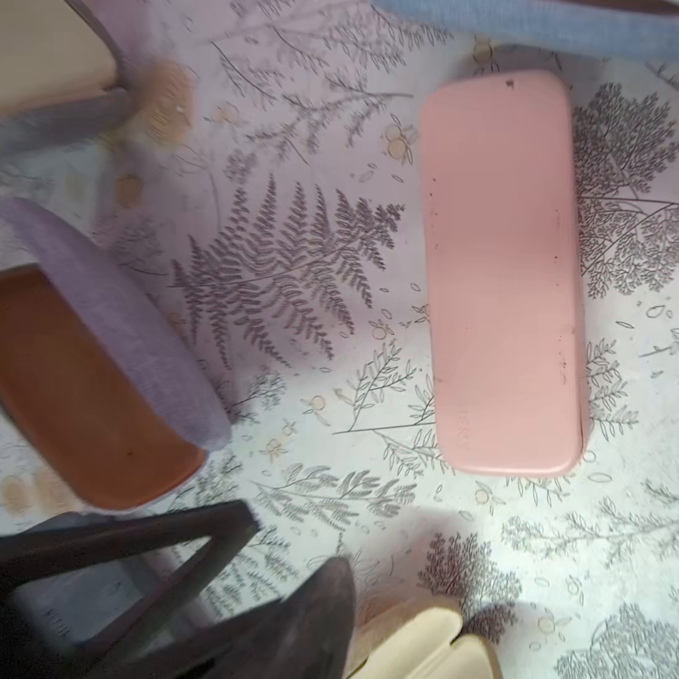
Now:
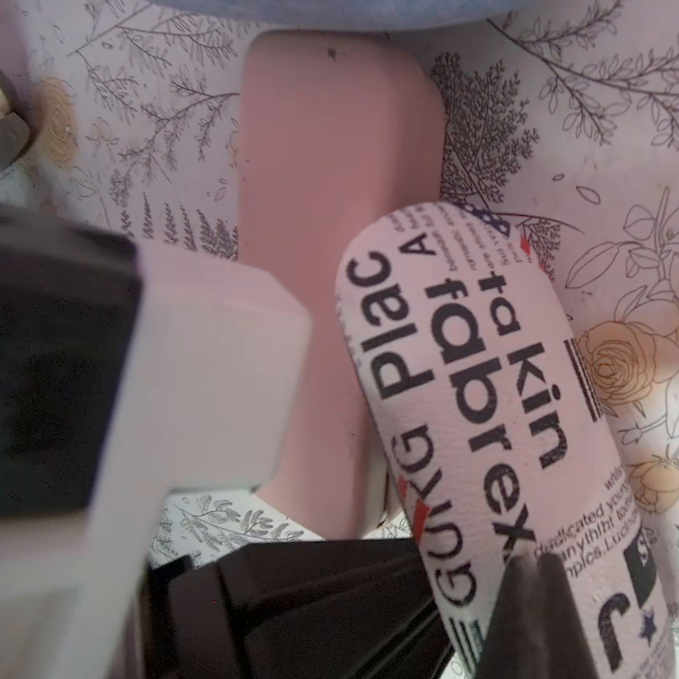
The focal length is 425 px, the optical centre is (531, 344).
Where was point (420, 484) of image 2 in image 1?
moved
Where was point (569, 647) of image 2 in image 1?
on the gripper
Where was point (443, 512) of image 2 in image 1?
moved
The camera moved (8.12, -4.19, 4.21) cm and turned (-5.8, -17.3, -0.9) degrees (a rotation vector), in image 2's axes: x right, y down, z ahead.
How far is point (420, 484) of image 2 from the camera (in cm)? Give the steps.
Same point in image 1: it moved, so can't triangulate
Depth by eye ≈ 9.5 cm
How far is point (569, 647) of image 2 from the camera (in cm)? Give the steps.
Same point in image 1: it moves with the camera, so can't triangulate
Depth by eye ≈ 6.8 cm
